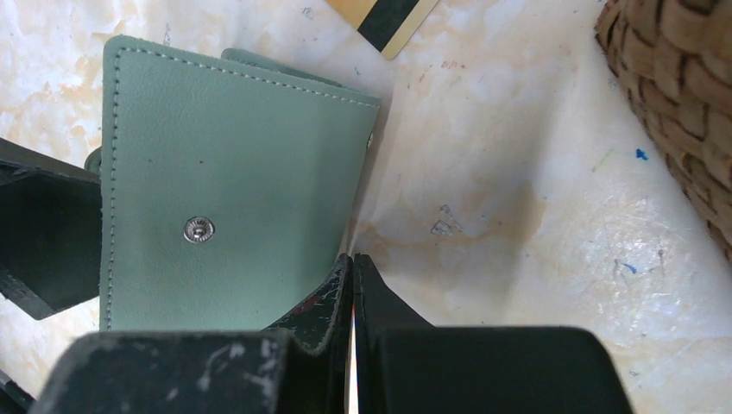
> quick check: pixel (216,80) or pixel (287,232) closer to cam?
pixel (216,80)
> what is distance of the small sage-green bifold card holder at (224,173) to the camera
about 0.112 m
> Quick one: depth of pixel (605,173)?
about 0.111 m
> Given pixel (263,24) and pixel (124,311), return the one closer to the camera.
pixel (124,311)
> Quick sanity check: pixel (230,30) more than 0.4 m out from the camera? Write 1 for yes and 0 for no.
0
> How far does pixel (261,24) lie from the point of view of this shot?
about 0.152 m
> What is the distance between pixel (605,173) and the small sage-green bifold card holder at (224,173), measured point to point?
about 0.115 m
